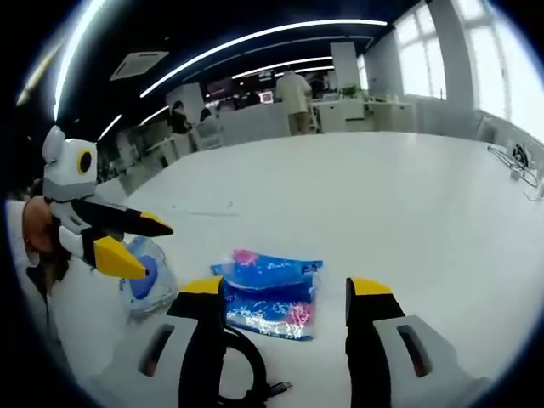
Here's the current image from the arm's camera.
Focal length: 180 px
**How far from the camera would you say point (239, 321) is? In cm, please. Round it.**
Roughly 17 cm.

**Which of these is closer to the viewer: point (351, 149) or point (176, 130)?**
Point (351, 149) is nearer the lens.

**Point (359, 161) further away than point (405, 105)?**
no

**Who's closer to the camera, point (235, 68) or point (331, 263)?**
Point (331, 263), it seems.

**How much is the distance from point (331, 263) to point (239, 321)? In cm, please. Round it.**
It comes to 14 cm.

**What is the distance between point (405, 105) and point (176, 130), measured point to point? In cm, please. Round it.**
Best guess: 428 cm.

